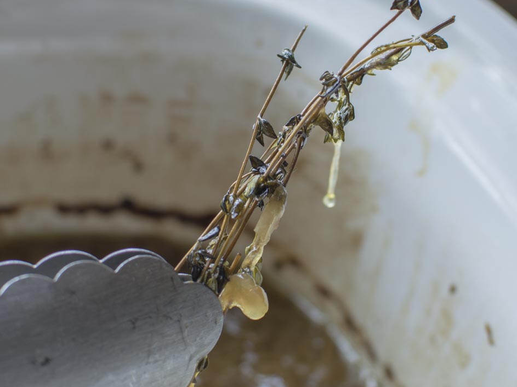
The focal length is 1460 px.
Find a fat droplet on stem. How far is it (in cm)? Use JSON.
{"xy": [333, 177], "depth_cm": 25.4}
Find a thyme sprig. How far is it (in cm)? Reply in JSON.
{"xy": [297, 137], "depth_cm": 22.5}
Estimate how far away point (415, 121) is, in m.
0.320
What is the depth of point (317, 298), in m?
0.369
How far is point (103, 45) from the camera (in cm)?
34.9
